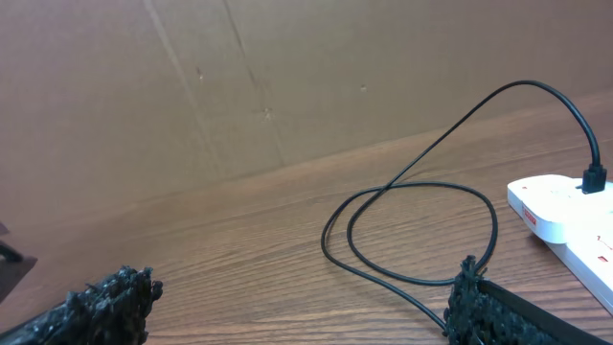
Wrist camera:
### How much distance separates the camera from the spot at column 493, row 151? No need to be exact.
0.46 meters.

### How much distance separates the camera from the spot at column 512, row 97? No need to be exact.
0.55 meters.

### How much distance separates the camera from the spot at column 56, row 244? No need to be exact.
0.68 meters.

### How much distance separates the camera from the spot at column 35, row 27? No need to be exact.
0.60 meters.

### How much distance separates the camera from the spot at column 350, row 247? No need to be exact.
0.38 meters.

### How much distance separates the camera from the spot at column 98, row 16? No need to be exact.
0.57 meters.

